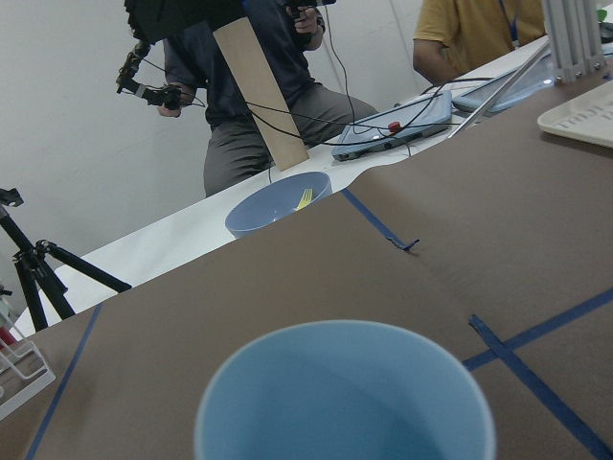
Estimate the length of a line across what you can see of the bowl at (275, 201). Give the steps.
Real size ≈ 19.7 cm
Edges: (225, 225), (328, 176)
Size in pixels = √((328 − 225)² + (225 − 176)²) = 114 px
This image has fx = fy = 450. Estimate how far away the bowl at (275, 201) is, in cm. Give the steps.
Distance from the camera = focal length × real size ÷ size in pixels = 450 × 19.7 ÷ 114 = 77.8 cm
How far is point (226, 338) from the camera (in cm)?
45.0
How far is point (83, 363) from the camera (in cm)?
52.1
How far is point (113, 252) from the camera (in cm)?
122.3
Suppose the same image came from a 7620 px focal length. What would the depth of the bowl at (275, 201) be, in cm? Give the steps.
Distance from the camera = focal length × real size ÷ size in pixels = 7620 × 19.7 ÷ 114 = 1316.8 cm
